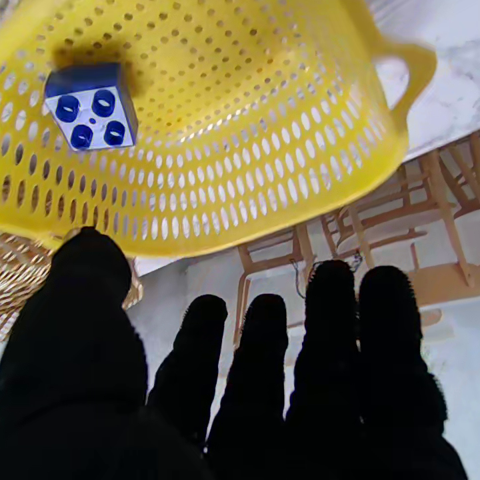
What width must the gripper clear to close on the blue block (m)? Reply in plain English. Approximately 0.035 meters.
Work out whether the yellow basket or the blue block is the more distant one. Reply in plain English. The yellow basket sits farther back.
